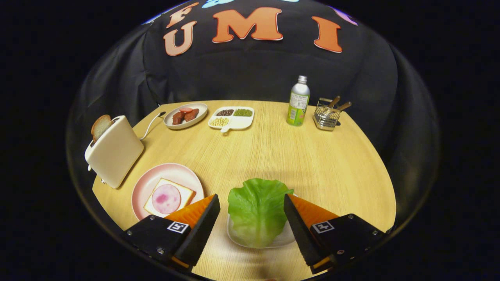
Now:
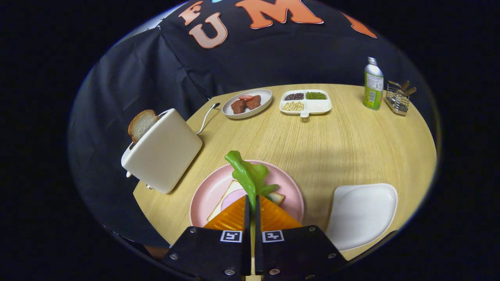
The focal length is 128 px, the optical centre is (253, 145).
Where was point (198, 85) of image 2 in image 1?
[152, 90]
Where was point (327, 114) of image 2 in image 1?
[246, 130]
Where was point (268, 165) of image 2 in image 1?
[187, 169]
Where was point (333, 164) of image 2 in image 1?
[237, 171]
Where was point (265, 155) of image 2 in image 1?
[187, 161]
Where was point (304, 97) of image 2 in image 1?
[232, 114]
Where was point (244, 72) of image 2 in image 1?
[194, 83]
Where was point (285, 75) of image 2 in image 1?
[227, 90]
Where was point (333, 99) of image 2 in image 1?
[258, 116]
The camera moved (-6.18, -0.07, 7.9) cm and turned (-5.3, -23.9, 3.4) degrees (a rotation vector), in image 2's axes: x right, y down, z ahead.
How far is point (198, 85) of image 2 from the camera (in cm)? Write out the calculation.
In image 1: (152, 90)
Lens distortion: too large to triangulate
Depth by eye ≈ 89.2 cm
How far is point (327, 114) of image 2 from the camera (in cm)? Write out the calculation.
In image 1: (246, 130)
Lens distortion: too large to triangulate
Depth by eye ≈ 30.1 cm
